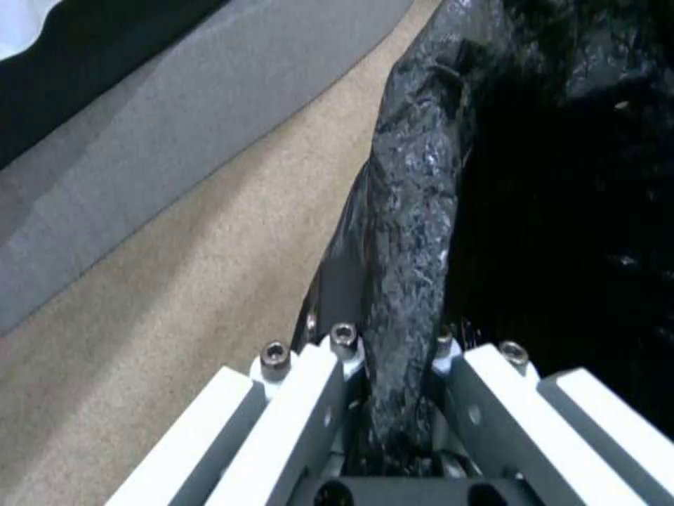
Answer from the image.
[request] Is pixel (93, 43) in excess of 20 cm from the lens? (yes/no)
[reply] yes
[request] What's the depth to pixel (67, 331)?
[reply] 42.8 cm
[request] camera to pixel (135, 194) distance pls
[reply] 46.5 cm
[request] which is deeper pixel (162, 458) or pixel (193, 86)
[reply] pixel (193, 86)
[request] How far back from the lens is pixel (167, 317)?
[reply] 44.5 cm
